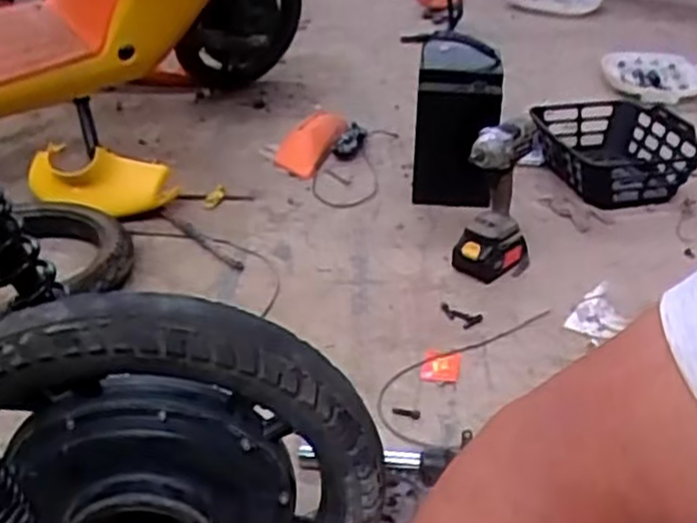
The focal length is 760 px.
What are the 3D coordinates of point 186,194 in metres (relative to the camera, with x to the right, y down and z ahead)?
(-0.335, -0.138, 1.585)

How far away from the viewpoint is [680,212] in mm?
1540

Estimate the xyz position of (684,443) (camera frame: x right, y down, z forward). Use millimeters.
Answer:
(96, 52, 214)

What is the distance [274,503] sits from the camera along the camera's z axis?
0.610 meters

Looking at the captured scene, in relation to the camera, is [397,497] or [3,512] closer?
[3,512]

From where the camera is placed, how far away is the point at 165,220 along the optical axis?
4.687 ft

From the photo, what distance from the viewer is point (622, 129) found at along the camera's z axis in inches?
73.34

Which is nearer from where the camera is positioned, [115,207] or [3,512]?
[3,512]

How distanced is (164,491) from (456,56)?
4.395ft

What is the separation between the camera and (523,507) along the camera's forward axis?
217 mm

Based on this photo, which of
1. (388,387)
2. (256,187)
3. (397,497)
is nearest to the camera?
(397,497)

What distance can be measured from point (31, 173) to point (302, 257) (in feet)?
1.728

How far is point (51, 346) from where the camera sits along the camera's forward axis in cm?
51.5

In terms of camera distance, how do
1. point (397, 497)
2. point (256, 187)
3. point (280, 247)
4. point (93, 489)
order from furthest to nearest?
point (256, 187) > point (280, 247) > point (397, 497) > point (93, 489)

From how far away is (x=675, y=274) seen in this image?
1.454 metres

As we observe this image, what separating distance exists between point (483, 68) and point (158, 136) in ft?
2.536

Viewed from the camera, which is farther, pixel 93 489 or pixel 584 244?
pixel 584 244

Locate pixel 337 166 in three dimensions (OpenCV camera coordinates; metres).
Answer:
(-0.025, -0.229, 1.834)

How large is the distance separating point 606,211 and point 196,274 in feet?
2.872

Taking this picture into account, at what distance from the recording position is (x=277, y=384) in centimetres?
54.4

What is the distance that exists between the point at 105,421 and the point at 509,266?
93.6cm

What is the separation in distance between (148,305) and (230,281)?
0.796 m

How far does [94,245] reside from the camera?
1.388 metres
